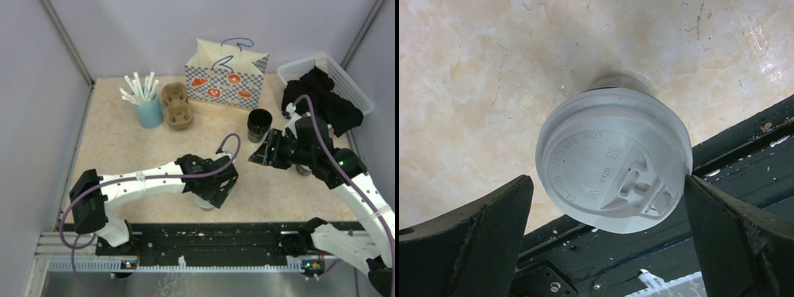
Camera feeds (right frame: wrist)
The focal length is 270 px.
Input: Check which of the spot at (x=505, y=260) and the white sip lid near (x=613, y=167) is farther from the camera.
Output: The white sip lid near (x=613, y=167).
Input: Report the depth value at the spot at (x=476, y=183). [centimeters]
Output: Approx. 29.6 centimeters.
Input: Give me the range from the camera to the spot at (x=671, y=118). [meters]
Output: Approx. 0.134 meters.
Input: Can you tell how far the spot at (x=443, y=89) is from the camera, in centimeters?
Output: Approx. 24.8 centimeters.
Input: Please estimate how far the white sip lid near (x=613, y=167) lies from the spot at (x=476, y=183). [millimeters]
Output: Approx. 209 millimeters.
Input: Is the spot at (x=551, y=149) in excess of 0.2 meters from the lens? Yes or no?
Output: No.
